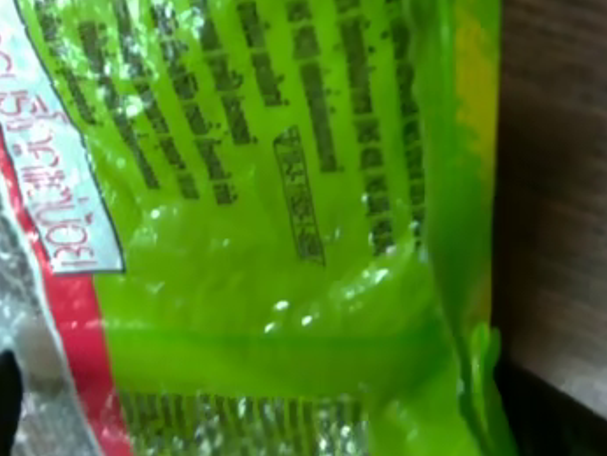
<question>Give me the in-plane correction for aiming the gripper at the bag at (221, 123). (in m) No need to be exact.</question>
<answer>0.00 to the left; 0.05 up</answer>
